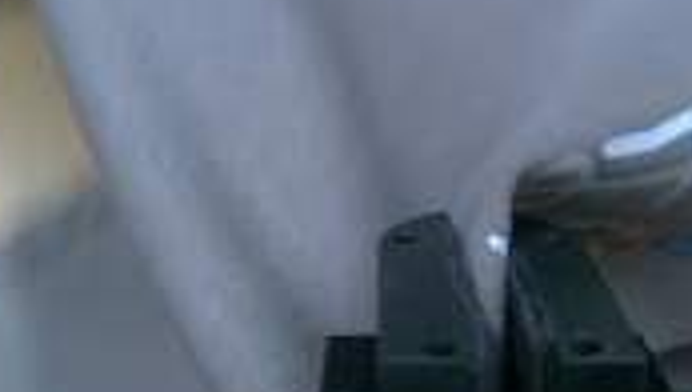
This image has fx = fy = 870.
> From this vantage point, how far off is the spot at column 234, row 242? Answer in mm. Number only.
104
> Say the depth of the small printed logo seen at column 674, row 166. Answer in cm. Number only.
10.7
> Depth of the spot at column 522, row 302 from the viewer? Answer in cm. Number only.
8.7
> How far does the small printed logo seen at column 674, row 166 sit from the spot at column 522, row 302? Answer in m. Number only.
0.034
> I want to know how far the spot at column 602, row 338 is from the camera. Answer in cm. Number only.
7.7
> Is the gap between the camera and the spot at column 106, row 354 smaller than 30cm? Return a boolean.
true
